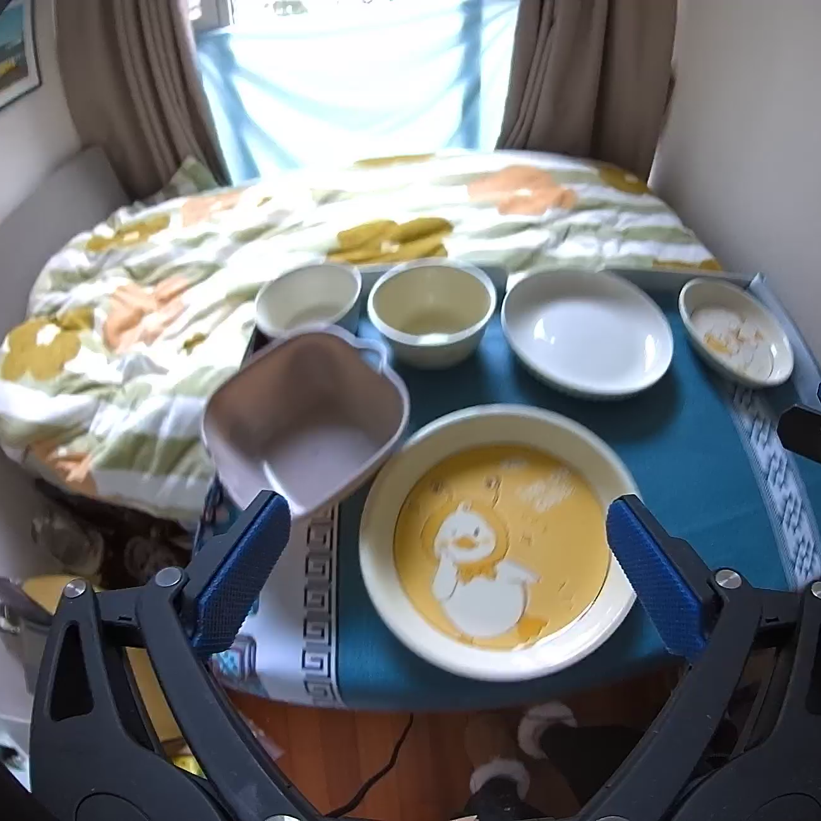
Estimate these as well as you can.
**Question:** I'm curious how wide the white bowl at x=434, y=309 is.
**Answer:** 0.114 m

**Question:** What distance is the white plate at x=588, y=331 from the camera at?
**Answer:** 0.399 m

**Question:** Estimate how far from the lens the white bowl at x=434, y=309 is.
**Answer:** 0.389 m

